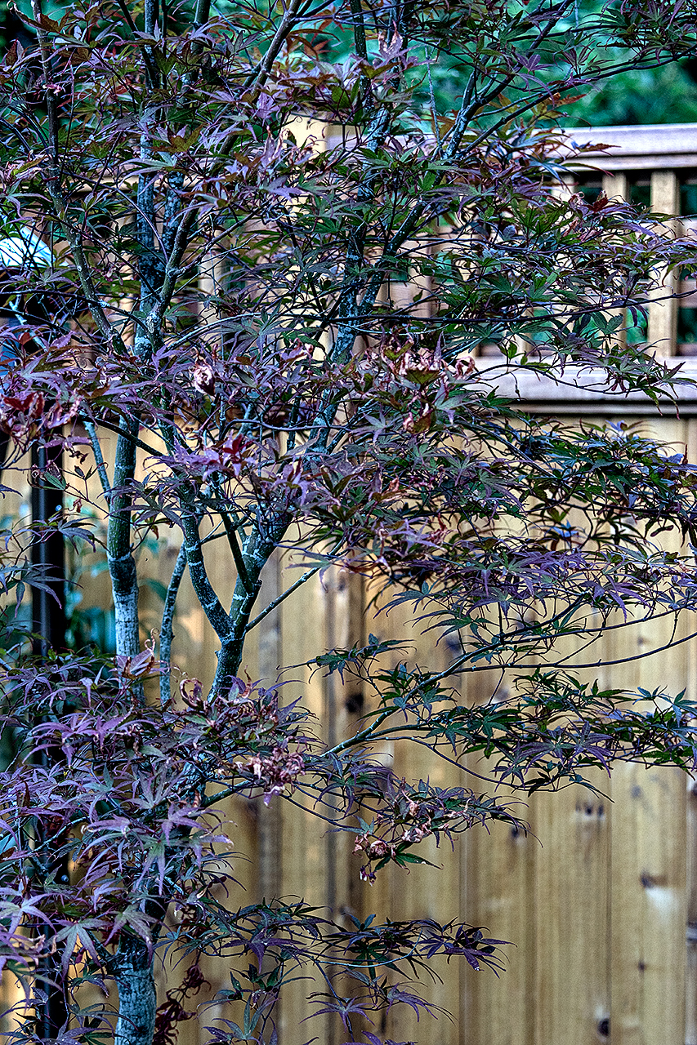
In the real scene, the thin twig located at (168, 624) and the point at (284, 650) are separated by 0.38 m, point to point.
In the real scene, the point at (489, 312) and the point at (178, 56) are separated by 0.44 m, point to point.
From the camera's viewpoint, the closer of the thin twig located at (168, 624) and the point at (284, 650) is the thin twig located at (168, 624).
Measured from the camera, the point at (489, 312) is 1.52 m away.
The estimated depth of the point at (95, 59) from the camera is 1.44 m.
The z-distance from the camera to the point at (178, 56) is 1.45 m.
